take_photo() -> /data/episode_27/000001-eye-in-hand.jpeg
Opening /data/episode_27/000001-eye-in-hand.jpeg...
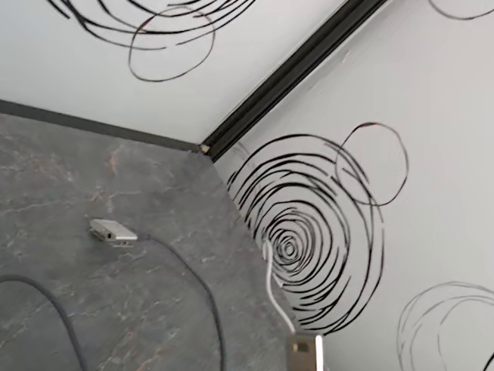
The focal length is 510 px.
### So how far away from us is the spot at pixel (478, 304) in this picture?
0.676 metres

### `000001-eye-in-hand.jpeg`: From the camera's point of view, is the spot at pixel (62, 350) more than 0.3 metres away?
yes

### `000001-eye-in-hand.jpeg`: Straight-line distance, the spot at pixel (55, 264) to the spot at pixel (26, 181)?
0.090 metres

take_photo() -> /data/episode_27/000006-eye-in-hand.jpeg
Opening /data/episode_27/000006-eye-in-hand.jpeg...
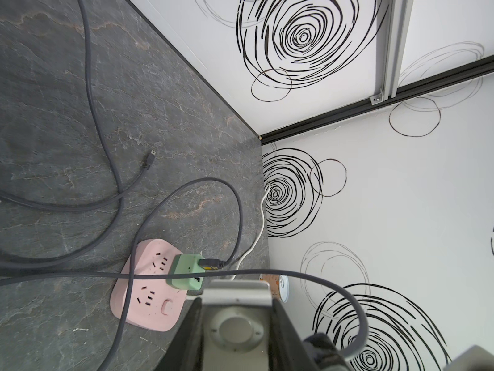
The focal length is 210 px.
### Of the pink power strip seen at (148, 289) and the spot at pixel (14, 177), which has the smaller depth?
the spot at pixel (14, 177)

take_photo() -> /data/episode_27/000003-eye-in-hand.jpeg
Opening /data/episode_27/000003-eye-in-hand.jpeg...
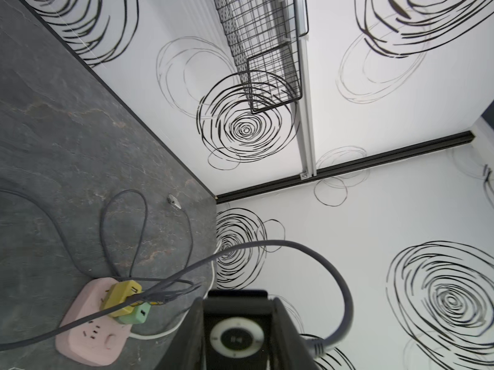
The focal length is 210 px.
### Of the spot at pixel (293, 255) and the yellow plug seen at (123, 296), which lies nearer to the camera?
the yellow plug seen at (123, 296)

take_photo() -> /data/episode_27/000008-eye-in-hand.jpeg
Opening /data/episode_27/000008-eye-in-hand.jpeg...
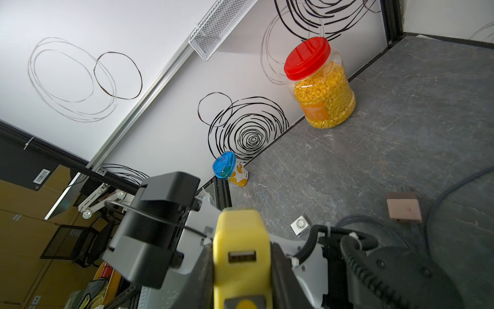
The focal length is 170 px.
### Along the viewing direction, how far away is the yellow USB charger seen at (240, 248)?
0.076 metres

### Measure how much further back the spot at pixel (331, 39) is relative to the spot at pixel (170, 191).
0.386 metres

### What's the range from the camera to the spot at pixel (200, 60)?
0.495 metres

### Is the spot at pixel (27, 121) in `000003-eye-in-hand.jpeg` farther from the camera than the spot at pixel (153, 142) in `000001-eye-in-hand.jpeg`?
no

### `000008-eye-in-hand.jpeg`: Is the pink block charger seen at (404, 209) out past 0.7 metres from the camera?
no

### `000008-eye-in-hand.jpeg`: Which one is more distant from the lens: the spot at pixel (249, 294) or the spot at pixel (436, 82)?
the spot at pixel (436, 82)

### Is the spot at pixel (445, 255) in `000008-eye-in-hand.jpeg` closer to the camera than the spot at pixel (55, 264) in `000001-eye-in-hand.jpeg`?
yes

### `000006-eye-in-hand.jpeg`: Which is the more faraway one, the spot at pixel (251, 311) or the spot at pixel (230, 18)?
the spot at pixel (230, 18)

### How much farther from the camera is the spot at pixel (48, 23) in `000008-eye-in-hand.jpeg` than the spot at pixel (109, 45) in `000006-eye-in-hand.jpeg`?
0.078 metres

